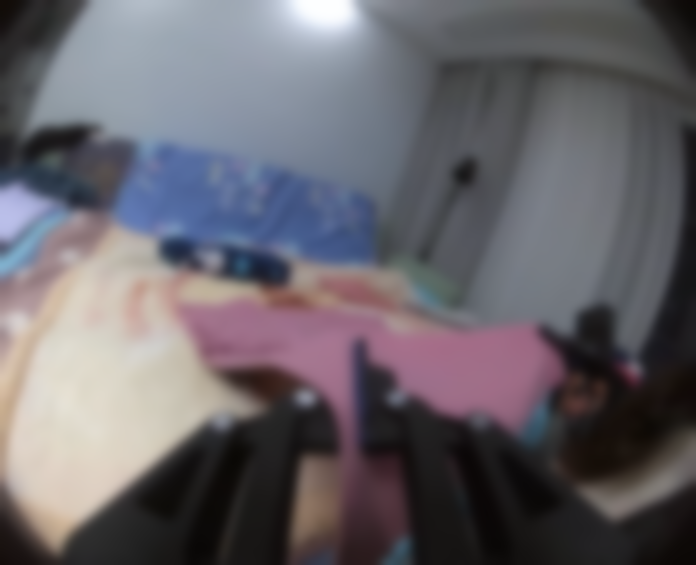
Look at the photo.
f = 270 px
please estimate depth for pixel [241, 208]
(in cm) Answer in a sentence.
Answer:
Seen from the camera, pixel [241, 208] lies at a depth of 122.0 cm.
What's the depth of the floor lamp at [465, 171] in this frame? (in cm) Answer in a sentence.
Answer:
The z-distance from the camera to the floor lamp at [465, 171] is 130.1 cm.
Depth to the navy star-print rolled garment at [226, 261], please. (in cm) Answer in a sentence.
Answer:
The navy star-print rolled garment at [226, 261] is at a depth of 63.1 cm.
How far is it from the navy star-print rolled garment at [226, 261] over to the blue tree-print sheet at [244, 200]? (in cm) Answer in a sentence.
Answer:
Taking depth into account, the navy star-print rolled garment at [226, 261] and the blue tree-print sheet at [244, 200] are 72.1 cm apart.
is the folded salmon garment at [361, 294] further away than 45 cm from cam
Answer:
Yep
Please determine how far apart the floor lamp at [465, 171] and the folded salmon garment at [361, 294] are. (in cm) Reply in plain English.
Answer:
Straight-line distance, the floor lamp at [465, 171] to the folded salmon garment at [361, 294]: 101.5 cm.
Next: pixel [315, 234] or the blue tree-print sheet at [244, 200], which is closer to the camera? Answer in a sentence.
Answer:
Checking pixel [315, 234] against the blue tree-print sheet at [244, 200], the one with less depth is the blue tree-print sheet at [244, 200].
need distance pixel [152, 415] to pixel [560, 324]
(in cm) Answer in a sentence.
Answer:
In the real scene, pixel [152, 415] and pixel [560, 324] are separated by 145.2 cm, point to point.
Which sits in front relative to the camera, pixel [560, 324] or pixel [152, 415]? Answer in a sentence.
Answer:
From the camera's viewpoint, the closer of pixel [560, 324] and pixel [152, 415] is pixel [152, 415].
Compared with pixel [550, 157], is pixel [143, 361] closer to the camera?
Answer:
Yep
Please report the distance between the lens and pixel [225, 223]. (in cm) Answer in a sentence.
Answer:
From where the picture was taken, pixel [225, 223] is about 116.3 cm away.
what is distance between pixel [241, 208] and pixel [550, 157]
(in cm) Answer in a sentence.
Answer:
The distance of pixel [241, 208] from pixel [550, 157] is about 169.7 cm.
